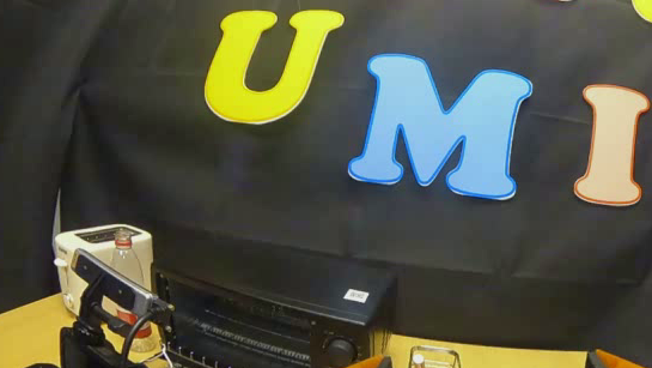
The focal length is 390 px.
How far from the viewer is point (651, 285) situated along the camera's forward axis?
0.557 meters

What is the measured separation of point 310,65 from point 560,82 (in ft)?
1.770

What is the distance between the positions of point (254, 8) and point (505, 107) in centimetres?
67.7

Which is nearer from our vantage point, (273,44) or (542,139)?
(542,139)

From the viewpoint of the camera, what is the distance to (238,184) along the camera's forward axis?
2.814 feet

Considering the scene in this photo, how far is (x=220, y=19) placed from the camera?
0.908 meters

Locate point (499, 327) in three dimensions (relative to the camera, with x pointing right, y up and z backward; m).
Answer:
(0.328, -0.334, -0.664)

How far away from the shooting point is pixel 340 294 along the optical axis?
1.656 feet

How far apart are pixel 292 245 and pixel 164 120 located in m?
0.497

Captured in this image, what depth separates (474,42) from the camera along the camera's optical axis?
0.721 m

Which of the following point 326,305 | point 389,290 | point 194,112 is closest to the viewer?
point 326,305

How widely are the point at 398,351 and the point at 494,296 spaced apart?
23.0 cm

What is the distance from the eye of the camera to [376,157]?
0.766 metres

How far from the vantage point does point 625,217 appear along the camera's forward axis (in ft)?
1.950

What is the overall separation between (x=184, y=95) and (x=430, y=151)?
2.081 ft

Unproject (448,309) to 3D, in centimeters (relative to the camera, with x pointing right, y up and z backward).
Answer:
(23.0, -28.7, -70.1)

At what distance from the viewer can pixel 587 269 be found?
614 mm

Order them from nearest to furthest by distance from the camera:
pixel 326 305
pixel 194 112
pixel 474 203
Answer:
1. pixel 326 305
2. pixel 474 203
3. pixel 194 112

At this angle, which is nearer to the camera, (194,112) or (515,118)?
(515,118)

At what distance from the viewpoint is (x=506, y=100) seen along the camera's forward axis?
69.2 cm

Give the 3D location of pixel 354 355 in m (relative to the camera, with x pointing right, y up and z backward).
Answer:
(0.019, -0.229, -0.422)

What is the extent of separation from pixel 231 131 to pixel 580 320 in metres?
0.894
